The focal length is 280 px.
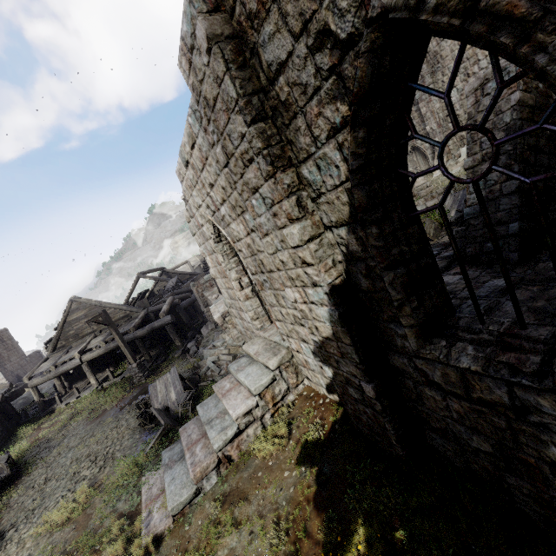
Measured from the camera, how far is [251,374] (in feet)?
26.3

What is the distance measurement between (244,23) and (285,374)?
23.9 ft

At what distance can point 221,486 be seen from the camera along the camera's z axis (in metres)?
6.57

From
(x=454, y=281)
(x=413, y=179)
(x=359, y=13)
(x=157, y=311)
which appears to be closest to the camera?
(x=359, y=13)

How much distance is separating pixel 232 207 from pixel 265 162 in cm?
282

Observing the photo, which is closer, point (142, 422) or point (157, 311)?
point (142, 422)

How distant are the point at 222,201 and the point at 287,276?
2966mm

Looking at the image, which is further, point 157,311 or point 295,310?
point 157,311

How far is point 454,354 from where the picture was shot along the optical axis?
307 centimetres

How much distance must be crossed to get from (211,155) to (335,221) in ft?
12.0

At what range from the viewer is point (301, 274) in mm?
4305

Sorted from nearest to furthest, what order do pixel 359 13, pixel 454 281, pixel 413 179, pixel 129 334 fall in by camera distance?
pixel 359 13
pixel 413 179
pixel 454 281
pixel 129 334

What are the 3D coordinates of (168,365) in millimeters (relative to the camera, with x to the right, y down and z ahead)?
(-6489, 5197, 16547)

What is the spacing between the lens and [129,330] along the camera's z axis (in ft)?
61.4

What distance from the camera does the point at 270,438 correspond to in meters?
6.71

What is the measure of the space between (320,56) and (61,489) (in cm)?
1418

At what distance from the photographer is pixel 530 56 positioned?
1.61 meters

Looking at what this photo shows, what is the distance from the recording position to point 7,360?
33094mm

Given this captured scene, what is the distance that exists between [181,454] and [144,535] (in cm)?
183

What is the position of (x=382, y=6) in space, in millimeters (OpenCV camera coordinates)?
(761, -1974, 2021)

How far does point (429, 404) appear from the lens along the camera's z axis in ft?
12.6

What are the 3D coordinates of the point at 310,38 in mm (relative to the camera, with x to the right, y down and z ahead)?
(308, -2263, 2629)
